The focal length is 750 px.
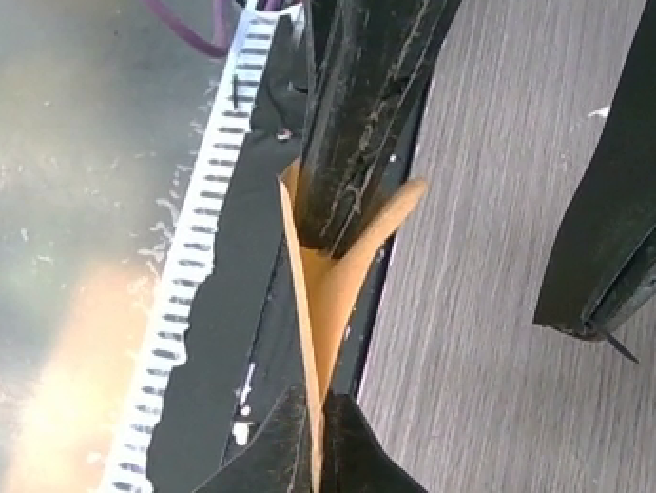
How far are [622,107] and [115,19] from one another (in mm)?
444

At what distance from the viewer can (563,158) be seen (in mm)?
410

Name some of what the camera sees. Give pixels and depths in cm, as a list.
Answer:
- paper [333, 290]: 12.5 cm

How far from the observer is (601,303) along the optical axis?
127 mm

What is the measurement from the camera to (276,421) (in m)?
0.12

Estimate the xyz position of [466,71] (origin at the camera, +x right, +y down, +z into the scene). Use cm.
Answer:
(8.1, -10.1, 44.3)

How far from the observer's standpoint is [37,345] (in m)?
0.44

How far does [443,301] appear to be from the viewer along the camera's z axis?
0.40m

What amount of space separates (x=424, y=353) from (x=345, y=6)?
305 mm

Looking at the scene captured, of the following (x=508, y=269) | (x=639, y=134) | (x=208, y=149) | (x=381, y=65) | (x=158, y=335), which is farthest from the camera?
(x=208, y=149)

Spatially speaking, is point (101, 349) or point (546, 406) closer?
point (546, 406)

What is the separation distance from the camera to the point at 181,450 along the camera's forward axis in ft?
1.31

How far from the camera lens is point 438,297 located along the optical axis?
398mm

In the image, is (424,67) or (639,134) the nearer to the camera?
(424,67)

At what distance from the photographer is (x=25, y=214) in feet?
1.57

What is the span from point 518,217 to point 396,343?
9.4cm

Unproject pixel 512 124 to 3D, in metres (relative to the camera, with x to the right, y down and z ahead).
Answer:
(0.103, -0.067, 0.424)

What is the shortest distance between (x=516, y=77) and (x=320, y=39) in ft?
1.08
